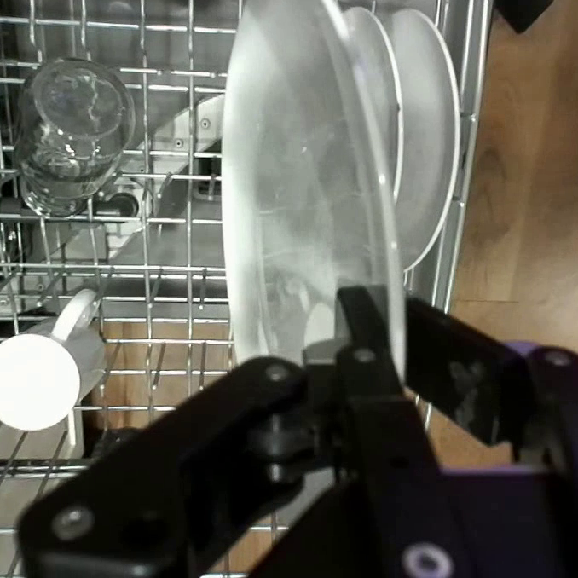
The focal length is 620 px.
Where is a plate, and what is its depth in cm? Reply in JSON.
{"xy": [426, 67], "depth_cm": 41.1}
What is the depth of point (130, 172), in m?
0.597
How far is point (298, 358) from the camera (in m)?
0.234
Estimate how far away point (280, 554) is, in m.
0.082
